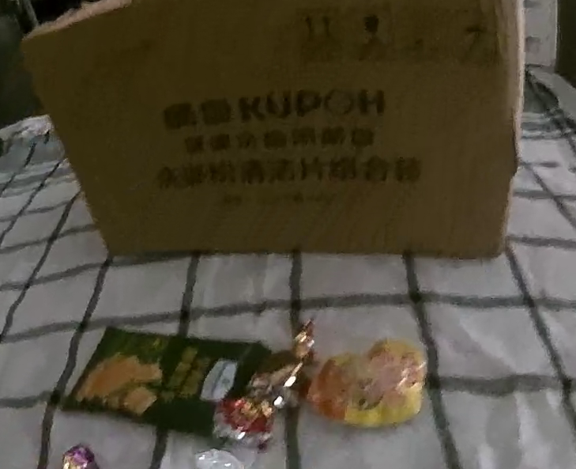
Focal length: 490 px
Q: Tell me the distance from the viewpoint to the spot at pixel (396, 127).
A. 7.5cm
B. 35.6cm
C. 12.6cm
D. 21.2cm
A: D
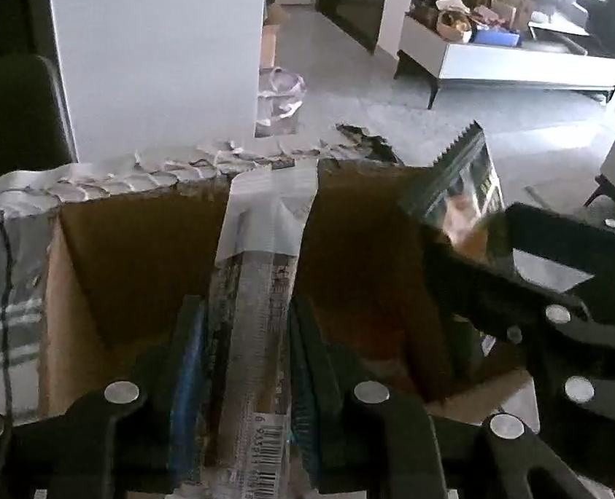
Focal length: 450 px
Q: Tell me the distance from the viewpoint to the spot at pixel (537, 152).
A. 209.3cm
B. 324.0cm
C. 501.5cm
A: A
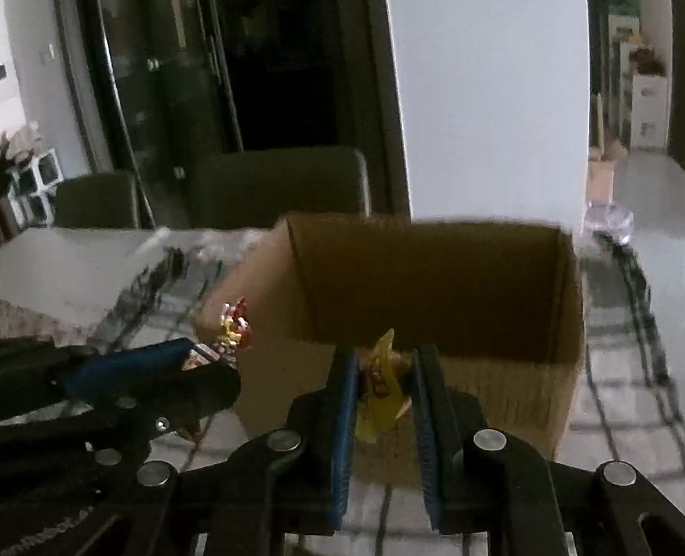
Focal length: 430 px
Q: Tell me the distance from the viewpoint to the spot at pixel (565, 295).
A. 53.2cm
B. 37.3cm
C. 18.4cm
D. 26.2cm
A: D
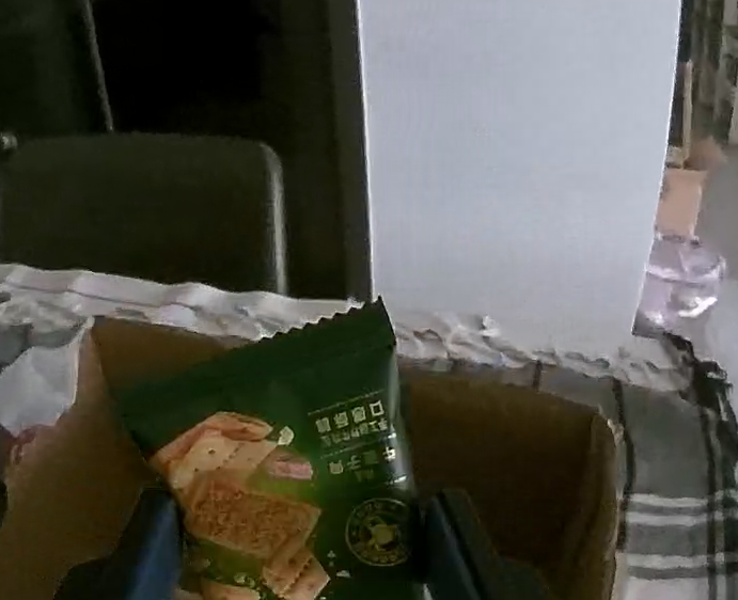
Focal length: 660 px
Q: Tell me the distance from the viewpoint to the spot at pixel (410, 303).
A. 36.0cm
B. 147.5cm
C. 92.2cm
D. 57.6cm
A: B
